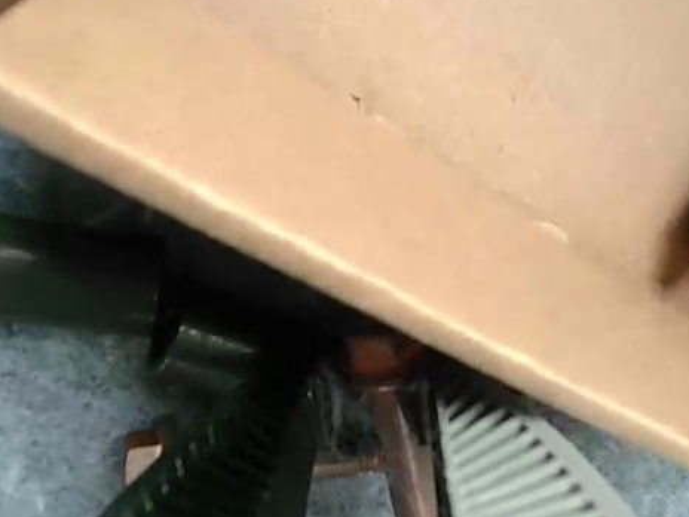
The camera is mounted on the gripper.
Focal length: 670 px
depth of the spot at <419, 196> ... 104 millimeters
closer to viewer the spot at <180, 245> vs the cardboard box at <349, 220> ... The cardboard box at <349, 220>
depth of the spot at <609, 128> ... 133 millimeters
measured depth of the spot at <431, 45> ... 122 millimeters
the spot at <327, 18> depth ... 117 millimeters
